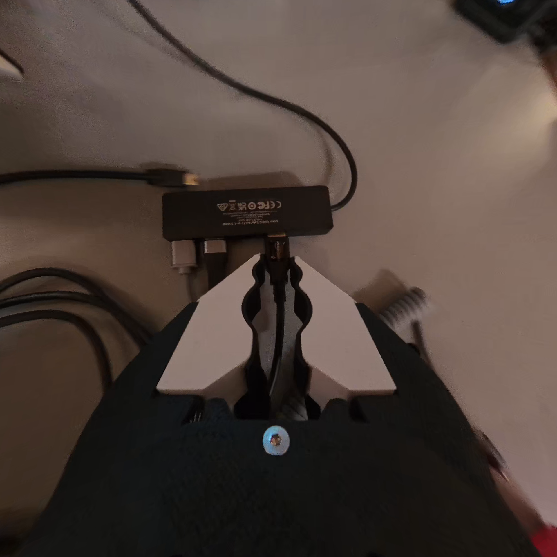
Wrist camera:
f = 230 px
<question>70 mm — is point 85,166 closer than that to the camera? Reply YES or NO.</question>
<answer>NO</answer>
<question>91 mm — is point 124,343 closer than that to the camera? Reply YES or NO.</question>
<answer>NO</answer>
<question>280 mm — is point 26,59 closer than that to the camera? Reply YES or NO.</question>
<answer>YES</answer>
